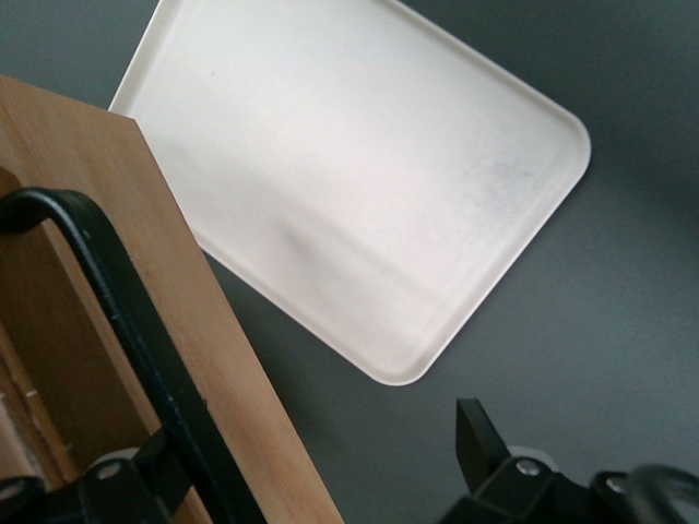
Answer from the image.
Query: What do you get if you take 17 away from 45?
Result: It's 28
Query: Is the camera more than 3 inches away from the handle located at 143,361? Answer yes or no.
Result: yes
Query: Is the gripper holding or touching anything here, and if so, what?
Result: Nothing that I can see
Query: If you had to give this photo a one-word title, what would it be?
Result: Tray
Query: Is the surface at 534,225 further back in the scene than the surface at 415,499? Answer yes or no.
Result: no
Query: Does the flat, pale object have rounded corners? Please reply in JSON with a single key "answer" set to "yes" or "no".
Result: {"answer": "yes"}
